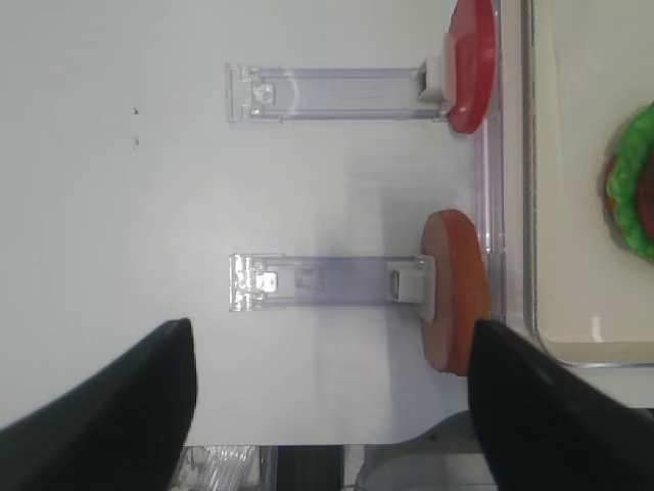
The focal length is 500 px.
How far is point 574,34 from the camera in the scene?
13.84 inches

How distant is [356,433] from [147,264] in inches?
7.24

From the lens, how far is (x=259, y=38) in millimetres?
347

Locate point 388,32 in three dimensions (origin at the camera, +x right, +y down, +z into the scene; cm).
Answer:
(4.2, -13.2, 34.9)

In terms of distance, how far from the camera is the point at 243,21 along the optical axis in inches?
13.66

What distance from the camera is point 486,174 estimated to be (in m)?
0.350

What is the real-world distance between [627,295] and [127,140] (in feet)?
1.185

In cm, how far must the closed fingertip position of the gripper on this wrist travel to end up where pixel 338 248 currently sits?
22.6

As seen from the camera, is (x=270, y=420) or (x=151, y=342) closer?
(x=151, y=342)

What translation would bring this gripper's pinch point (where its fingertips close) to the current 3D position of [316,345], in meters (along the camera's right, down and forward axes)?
(-0.009, 0.056, 0.225)

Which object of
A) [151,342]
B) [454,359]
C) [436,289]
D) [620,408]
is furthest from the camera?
[436,289]

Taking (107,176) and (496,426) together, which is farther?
(107,176)

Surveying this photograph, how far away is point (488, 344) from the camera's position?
105 mm

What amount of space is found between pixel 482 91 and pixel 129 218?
242 mm

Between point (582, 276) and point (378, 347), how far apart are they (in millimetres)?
150

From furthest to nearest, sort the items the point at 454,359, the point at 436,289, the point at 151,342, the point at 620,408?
the point at 436,289 → the point at 454,359 → the point at 151,342 → the point at 620,408

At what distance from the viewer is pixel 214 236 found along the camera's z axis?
0.345 meters

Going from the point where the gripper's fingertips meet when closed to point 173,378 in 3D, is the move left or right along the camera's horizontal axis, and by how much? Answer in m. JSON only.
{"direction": "left", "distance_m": 0.033}

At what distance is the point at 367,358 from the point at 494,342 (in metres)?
0.253

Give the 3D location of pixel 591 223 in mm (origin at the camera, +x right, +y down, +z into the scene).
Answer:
(182, 0, 349)

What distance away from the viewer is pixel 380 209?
1.140ft

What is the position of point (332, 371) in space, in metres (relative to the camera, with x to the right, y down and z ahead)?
(0.003, 0.103, 0.346)

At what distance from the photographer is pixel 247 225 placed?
0.345 metres

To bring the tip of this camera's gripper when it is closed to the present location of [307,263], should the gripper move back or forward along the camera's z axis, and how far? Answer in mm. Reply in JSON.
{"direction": "forward", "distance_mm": 224}

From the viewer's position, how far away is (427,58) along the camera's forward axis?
1.021 feet

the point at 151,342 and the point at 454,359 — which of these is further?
the point at 454,359

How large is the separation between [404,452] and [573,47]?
11.99 inches
